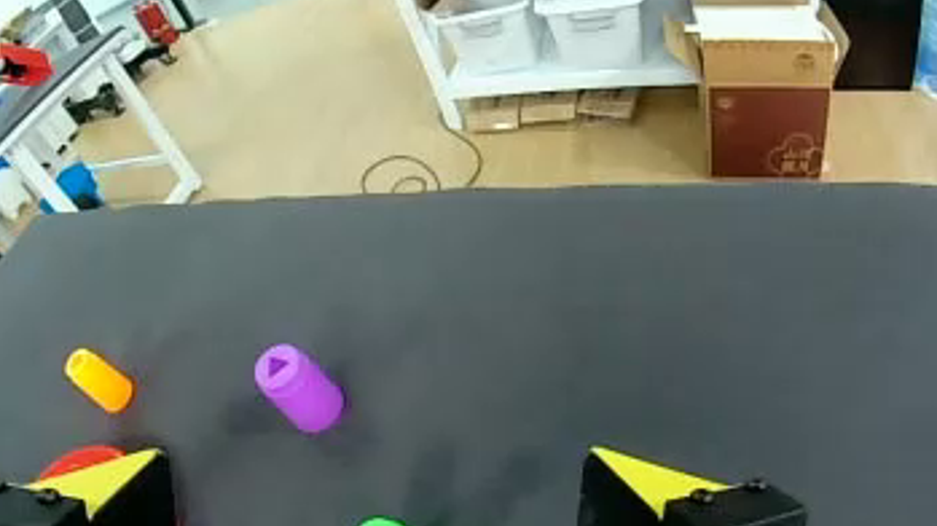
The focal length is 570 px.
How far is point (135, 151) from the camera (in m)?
2.607
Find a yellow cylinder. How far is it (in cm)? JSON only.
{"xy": [89, 371], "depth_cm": 40.0}
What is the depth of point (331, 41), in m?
2.668
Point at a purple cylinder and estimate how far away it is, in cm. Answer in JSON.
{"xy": [285, 374], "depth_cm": 31.5}
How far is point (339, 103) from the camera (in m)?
2.191
